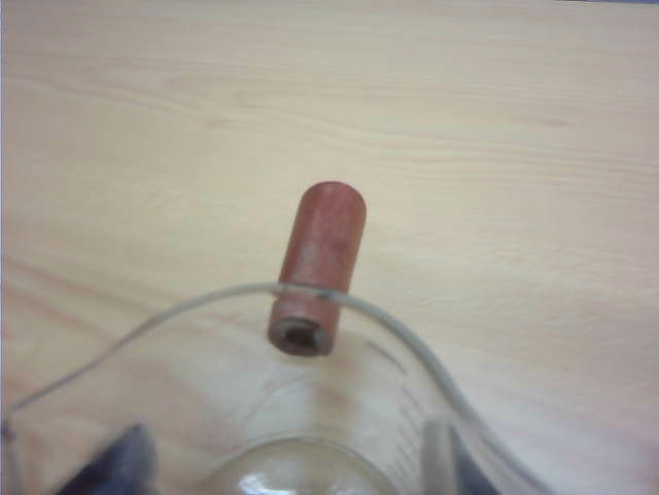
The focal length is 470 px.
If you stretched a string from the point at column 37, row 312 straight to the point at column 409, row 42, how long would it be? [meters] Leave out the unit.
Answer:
0.264
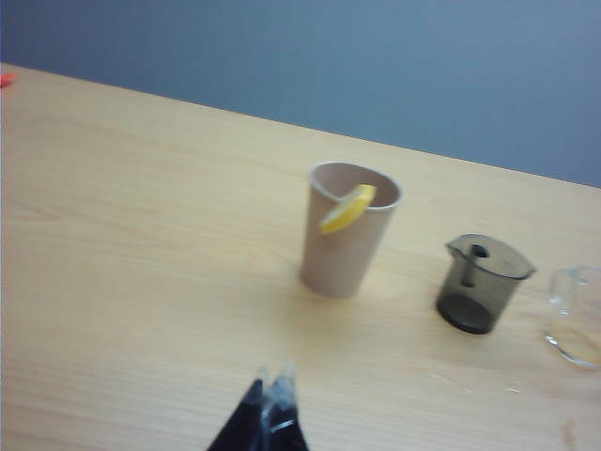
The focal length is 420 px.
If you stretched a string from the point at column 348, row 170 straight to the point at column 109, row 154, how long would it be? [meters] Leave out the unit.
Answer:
0.295
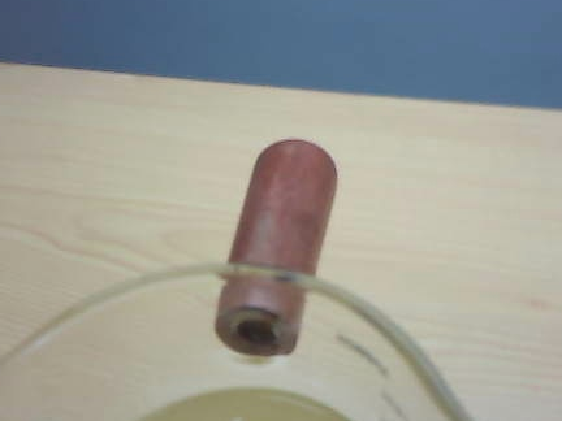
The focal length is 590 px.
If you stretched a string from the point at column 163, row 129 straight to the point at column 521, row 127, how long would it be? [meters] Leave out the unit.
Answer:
0.267
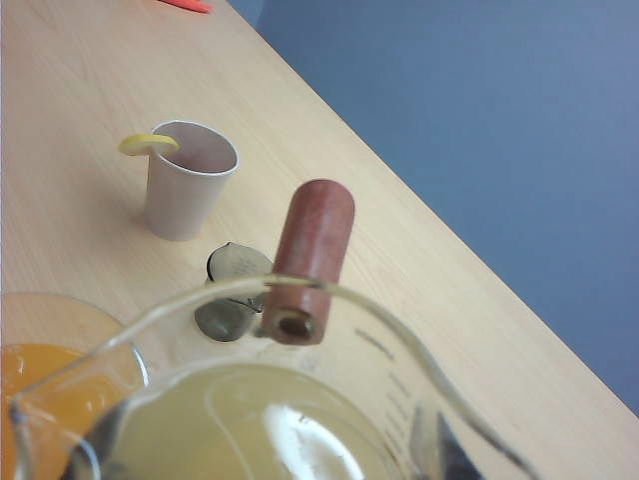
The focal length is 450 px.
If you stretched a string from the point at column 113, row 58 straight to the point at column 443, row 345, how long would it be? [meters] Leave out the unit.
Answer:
0.553
